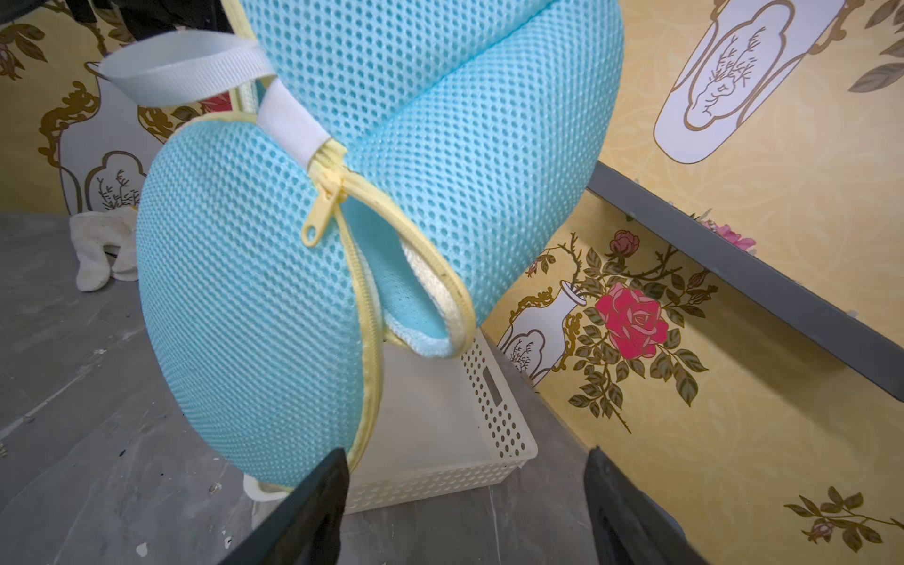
> The laundry bag at pixel (343, 220) or the white perforated basket at pixel (450, 440): which one is nearer the fingertips?
a. the white perforated basket
b. the laundry bag
b
